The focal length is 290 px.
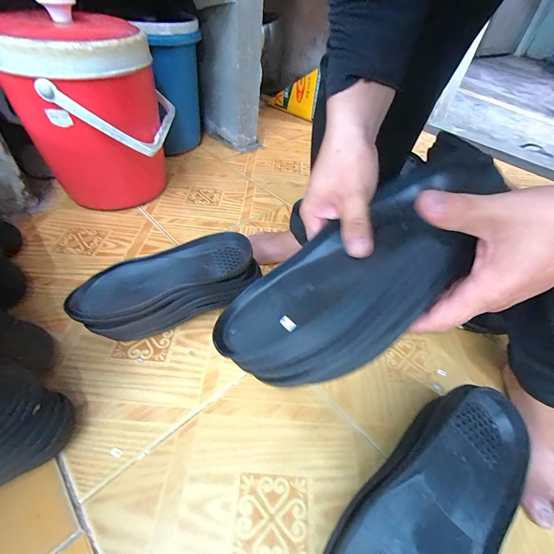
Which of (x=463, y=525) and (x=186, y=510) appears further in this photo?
(x=186, y=510)

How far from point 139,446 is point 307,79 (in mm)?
1199

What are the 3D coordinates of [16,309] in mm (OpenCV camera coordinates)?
(-408, 51, 454)

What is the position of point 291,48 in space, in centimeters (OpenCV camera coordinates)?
(6.6, -101.7, 129.2)

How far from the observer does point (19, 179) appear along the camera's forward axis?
1.937ft

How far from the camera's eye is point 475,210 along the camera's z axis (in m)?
0.17

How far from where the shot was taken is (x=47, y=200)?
67.4cm

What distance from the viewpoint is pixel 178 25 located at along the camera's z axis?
2.224ft

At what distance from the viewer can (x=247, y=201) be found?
29.53 inches

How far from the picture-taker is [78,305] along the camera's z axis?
414 millimetres

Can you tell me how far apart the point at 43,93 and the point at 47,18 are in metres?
0.15

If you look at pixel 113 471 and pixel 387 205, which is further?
pixel 113 471

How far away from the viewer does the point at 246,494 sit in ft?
1.11

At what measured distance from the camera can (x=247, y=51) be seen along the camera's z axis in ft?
2.56

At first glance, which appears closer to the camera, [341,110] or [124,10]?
[341,110]

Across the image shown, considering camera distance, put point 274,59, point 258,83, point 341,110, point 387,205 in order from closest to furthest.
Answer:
point 341,110 → point 387,205 → point 258,83 → point 274,59

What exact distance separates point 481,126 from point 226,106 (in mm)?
1704

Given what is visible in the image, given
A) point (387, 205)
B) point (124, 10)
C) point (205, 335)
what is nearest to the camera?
point (387, 205)

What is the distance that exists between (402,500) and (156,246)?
1.883 ft

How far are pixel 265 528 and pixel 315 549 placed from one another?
5.7 centimetres

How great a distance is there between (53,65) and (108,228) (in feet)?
0.94

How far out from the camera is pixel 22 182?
60.1 cm

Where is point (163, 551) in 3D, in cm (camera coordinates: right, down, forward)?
(-11.8, 28.4, 30.0)
